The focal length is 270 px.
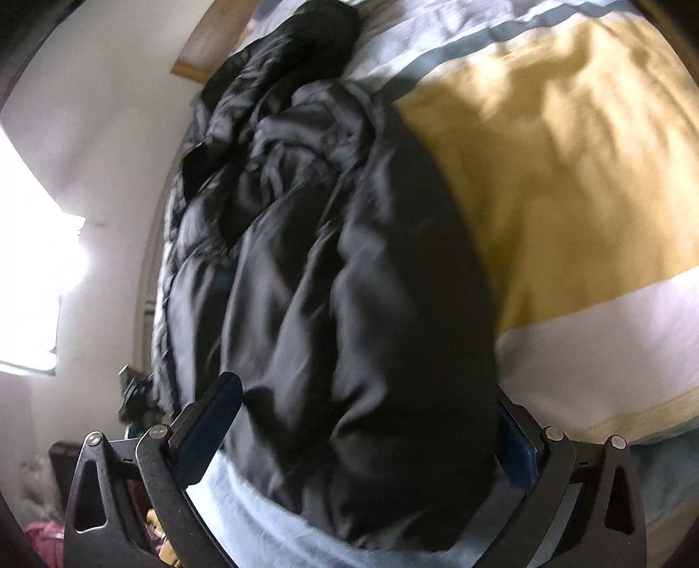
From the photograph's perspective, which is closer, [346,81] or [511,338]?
[511,338]

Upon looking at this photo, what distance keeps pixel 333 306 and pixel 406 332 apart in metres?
0.032

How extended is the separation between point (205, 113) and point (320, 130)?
33.6 centimetres

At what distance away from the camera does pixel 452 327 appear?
0.089 m

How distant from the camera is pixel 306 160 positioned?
6.27 inches

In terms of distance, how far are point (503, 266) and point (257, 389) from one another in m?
0.121

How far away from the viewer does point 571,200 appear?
81mm

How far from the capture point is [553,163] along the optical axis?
8.7cm

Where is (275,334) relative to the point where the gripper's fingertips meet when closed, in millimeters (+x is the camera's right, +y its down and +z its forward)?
(-39, -19, -7)

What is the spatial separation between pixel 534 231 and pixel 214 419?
0.486 feet

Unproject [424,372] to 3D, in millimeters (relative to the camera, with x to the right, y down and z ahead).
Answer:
(23, 25, 84)

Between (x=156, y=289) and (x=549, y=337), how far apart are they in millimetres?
1753

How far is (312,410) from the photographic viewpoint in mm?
93

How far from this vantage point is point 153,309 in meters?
1.264

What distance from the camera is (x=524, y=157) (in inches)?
3.78

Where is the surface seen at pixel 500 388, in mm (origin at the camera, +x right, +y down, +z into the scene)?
(57, 36, 91)

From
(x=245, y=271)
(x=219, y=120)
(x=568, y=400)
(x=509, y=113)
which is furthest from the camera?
(x=219, y=120)

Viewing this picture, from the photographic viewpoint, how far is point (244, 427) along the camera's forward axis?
0.346 feet

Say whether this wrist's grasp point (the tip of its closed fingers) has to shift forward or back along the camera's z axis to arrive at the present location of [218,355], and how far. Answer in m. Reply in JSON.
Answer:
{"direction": "forward", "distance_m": 0.045}

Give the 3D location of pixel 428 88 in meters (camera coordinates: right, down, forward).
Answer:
(0.047, -0.135, 0.131)

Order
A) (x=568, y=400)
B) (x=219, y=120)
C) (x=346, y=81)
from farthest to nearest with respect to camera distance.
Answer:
1. (x=219, y=120)
2. (x=346, y=81)
3. (x=568, y=400)

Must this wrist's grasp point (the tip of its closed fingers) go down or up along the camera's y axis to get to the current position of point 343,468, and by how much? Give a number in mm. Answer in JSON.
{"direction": "down", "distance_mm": 20}

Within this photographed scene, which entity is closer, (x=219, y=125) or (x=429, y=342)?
(x=429, y=342)

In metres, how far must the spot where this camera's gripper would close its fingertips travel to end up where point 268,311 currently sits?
0.053

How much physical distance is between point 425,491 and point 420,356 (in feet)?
0.149

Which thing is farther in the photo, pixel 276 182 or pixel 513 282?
pixel 276 182

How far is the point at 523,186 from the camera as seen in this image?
9.7 centimetres
